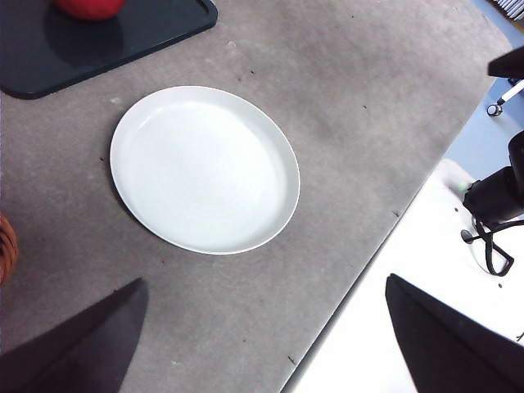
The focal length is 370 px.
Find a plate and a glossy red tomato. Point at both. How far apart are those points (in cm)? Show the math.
Plate: at (205, 168), depth ~ 37.5 cm
Glossy red tomato: at (93, 14), depth ~ 37.9 cm
Gap in the image plane ~ 19.3 cm
Depth gap = 37.9 - 37.5 = 0.4 cm
Total distance = sqrt(gap in the image plane**2 + depth gap**2) = sqrt(19.3**2 + 0.4**2) = 19.3 cm
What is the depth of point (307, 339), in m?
0.343
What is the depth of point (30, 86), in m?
0.339
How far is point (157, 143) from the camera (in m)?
0.365
